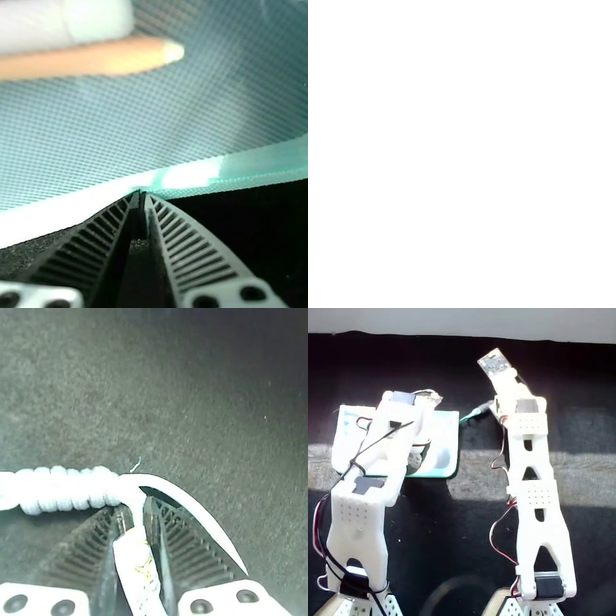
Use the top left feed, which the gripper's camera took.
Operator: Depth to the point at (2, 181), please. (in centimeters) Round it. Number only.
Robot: 16
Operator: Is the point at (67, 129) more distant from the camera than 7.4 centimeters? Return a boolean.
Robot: True
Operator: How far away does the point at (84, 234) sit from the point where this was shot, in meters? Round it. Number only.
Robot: 0.12
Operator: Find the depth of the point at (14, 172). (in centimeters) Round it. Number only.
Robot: 16
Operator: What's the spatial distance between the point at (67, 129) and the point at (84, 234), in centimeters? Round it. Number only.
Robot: 5
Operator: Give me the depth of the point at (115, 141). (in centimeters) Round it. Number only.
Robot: 15
